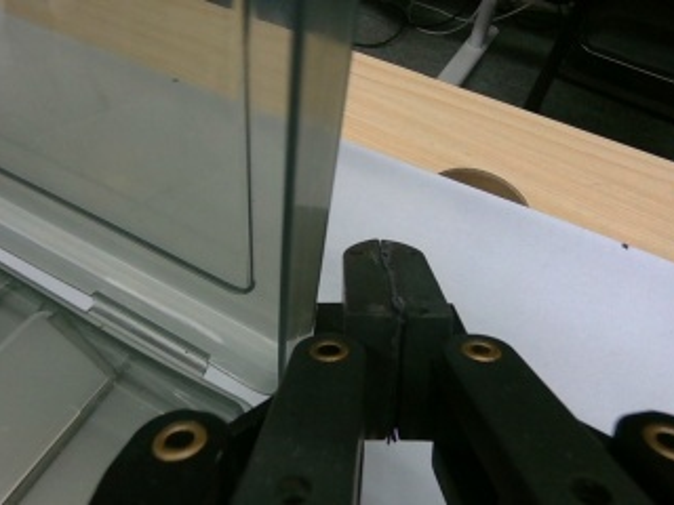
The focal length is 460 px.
The z-distance from the camera to the point at (413, 415) is eight centimetres.
The range from the camera to the point at (620, 24) is seventy-four centimetres.
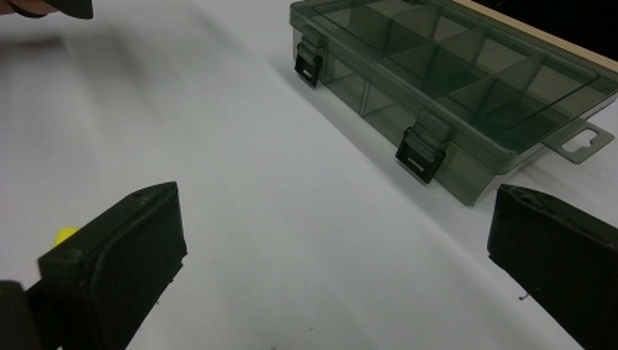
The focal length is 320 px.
The z-distance from the camera to the box at (451, 80) is twenty-three centimetres.
The range from the camera to the point at (435, 311) is fourteen centimetres.
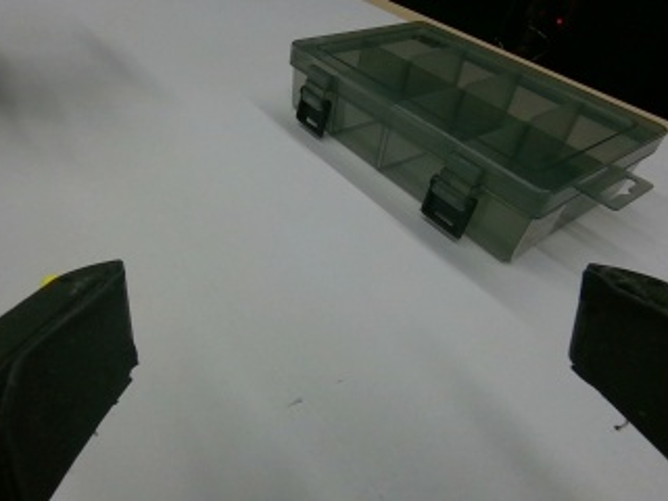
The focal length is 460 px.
The z-distance from the camera to the point at (201, 239) is twenty-two centimetres.
The range from the camera to the point at (345, 228) is twenty-four centimetres.
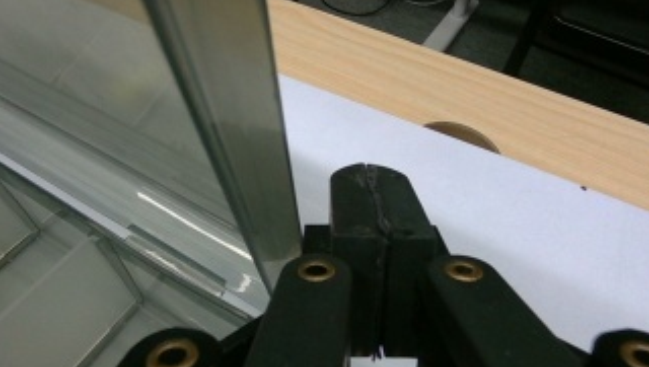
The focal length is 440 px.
The z-distance from the camera to the box at (21, 337) is ten centimetres.
The range from the camera to the point at (524, 288) is sixteen centimetres.
